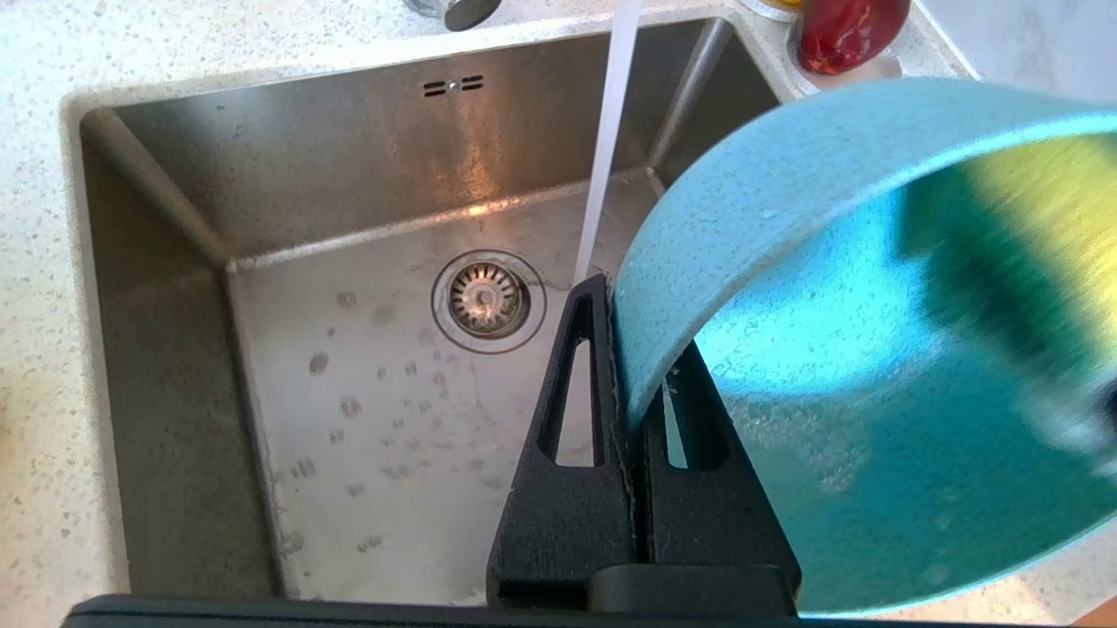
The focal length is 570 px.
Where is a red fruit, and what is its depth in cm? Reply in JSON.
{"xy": [846, 30], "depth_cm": 41.7}
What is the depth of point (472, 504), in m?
0.527
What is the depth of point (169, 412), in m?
0.360
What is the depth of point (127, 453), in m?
0.301
